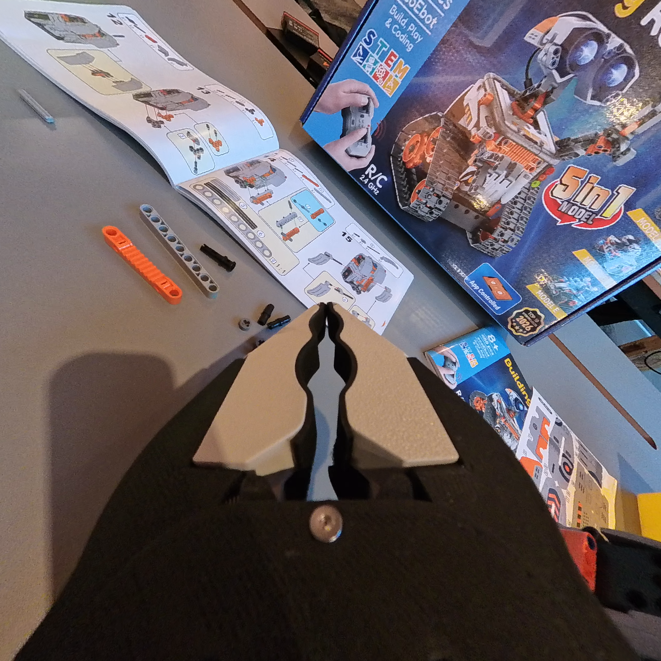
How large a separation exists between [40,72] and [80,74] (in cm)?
2.2

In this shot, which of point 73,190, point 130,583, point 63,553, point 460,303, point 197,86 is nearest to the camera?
point 130,583

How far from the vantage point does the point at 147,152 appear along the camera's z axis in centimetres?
19.9

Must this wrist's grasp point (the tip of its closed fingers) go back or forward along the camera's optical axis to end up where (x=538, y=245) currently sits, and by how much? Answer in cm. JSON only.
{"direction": "forward", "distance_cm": 9.5}

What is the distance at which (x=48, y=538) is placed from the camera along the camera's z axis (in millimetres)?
104

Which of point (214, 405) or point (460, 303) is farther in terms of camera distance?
point (460, 303)

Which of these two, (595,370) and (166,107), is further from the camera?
(595,370)

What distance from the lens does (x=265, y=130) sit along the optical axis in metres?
0.253

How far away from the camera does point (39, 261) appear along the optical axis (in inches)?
5.52

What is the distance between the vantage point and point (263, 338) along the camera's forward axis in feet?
0.590

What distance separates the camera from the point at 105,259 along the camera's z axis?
15.5 centimetres

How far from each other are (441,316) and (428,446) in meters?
0.237

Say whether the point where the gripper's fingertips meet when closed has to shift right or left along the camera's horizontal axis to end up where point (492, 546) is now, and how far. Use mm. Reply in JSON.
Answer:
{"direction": "right", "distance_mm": 29}

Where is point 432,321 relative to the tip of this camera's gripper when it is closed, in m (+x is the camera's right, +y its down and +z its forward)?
(0.102, 0.004, 0.119)

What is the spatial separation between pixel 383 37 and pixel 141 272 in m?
0.265

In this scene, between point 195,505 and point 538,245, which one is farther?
point 538,245

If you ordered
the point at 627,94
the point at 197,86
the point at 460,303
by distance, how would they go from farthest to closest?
the point at 460,303 → the point at 197,86 → the point at 627,94

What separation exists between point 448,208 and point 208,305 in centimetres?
22.8

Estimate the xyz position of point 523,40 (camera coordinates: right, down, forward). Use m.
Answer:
(0.143, -0.214, 0.205)

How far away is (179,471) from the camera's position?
62 mm

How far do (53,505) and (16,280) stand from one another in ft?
0.342

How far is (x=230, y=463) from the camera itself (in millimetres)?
64

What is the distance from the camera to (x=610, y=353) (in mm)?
461

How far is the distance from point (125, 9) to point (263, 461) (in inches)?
16.17

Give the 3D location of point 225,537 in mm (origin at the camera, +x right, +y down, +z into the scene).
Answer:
(-18, 36, 48)

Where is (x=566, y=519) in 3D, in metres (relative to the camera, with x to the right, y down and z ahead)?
(0.200, 0.160, 0.235)

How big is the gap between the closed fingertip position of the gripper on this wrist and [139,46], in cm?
29.8
